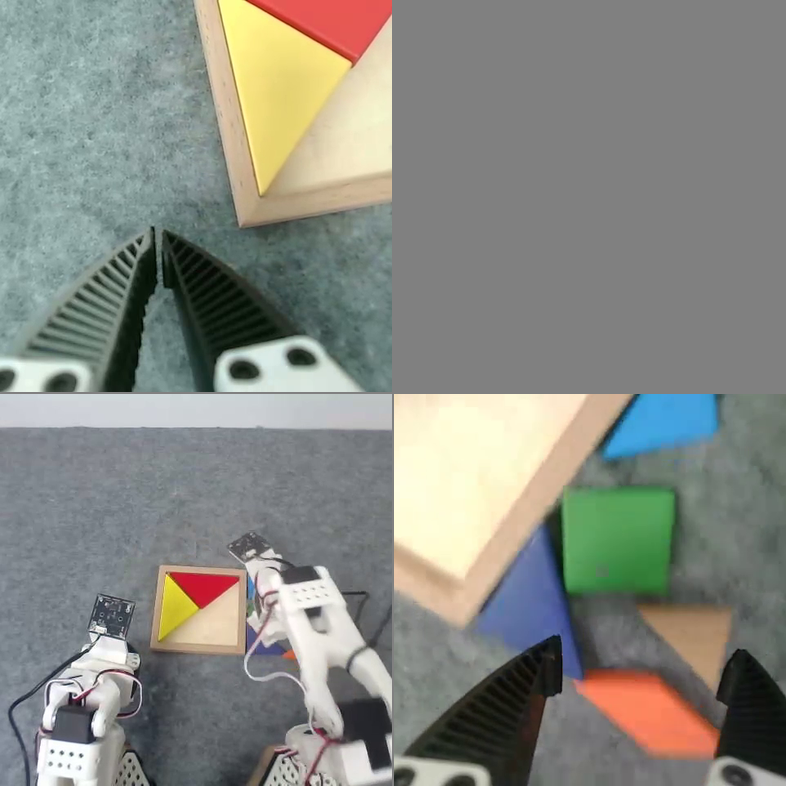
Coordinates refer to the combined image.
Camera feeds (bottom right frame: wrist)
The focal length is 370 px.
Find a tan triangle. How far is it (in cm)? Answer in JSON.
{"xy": [692, 634], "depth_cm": 14.0}
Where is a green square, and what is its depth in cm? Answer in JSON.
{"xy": [618, 539], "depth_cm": 12.3}
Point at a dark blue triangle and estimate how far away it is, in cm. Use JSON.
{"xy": [530, 603], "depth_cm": 13.2}
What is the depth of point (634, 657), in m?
0.149
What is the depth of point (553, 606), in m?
0.132
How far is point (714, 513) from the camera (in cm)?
12.4
